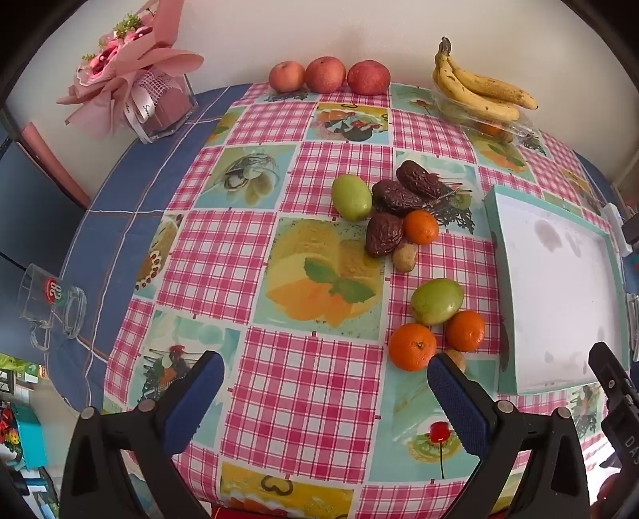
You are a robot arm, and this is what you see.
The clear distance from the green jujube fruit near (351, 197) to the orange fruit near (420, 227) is 33 mm.
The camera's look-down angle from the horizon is 64 deg.
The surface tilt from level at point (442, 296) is 3 deg.
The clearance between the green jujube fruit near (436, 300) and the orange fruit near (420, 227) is 41 mm.
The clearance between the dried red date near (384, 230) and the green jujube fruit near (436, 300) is 43 mm.
